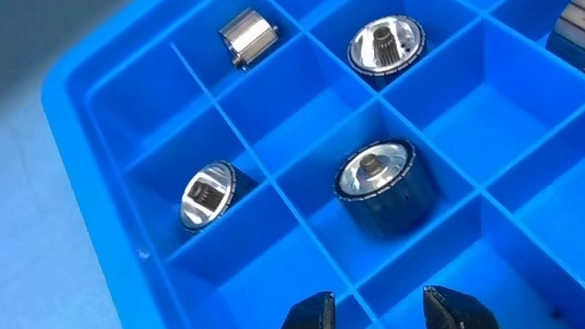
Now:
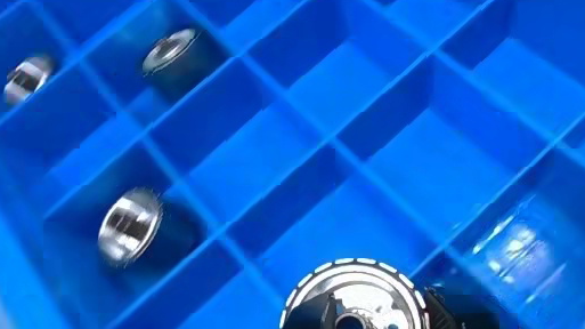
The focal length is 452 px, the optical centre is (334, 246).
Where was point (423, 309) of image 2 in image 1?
on the gripper
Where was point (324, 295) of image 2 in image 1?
on the gripper
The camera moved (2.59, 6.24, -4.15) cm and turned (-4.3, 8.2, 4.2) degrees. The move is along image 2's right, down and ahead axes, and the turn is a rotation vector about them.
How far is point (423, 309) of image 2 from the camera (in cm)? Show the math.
Match in image 1: it moves with the camera, so can't triangulate
Depth ≈ 10.3 cm
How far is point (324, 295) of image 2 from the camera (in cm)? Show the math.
Match in image 1: it moves with the camera, so can't triangulate
Depth ≈ 9.9 cm
